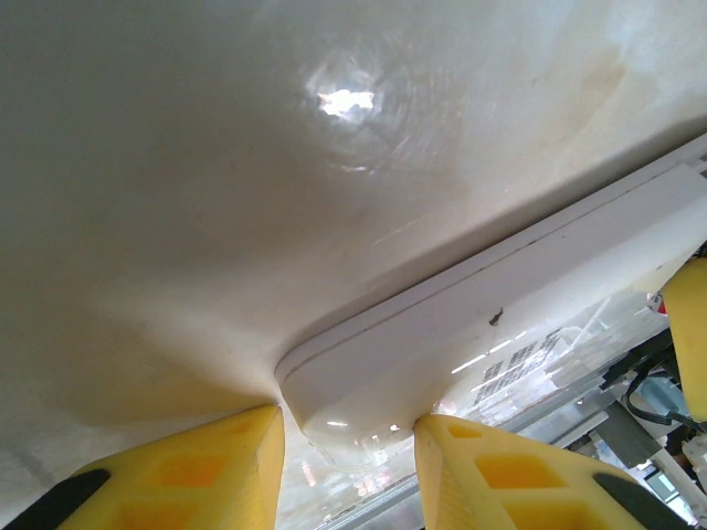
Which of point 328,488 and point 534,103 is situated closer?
point 534,103

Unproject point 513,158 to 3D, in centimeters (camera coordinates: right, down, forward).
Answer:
(2.6, -1.7, 6.7)

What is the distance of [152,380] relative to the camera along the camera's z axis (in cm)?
6.4

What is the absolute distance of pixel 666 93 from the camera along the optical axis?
0.076 m

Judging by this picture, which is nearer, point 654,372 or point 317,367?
point 317,367

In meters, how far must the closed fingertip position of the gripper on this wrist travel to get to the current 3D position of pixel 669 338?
0.413

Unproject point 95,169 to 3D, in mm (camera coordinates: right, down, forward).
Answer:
(-22, -9, 37)

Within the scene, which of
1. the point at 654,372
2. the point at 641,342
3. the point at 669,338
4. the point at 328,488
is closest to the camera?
the point at 328,488

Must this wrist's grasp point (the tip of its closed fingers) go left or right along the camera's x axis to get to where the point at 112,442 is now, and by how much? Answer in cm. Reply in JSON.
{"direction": "left", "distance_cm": 3.9}

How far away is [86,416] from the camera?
0.063 metres

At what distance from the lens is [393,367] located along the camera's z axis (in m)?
0.073

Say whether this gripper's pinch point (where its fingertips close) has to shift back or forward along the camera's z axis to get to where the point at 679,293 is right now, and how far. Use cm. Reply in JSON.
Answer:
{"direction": "forward", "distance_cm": 2.1}

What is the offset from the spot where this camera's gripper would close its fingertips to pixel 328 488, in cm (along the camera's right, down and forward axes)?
(-0.8, 5.7, 8.6)

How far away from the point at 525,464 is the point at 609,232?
0.046 metres

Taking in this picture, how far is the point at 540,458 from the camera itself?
0.069 metres

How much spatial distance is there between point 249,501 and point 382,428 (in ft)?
0.108

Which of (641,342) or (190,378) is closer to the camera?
(190,378)

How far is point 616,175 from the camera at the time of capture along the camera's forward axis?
3.60 inches

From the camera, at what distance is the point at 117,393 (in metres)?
0.062

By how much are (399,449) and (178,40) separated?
98mm

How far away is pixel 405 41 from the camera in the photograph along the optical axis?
1.69 inches

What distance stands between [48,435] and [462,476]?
0.060m

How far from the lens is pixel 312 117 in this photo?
0.044 metres

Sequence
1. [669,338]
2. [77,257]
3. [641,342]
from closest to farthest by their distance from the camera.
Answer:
1. [77,257]
2. [641,342]
3. [669,338]

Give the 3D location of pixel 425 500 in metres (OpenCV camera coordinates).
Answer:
(0.016, 0.046, 0.085)

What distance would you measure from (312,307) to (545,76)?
4.7 cm

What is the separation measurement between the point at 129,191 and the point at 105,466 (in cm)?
4.7
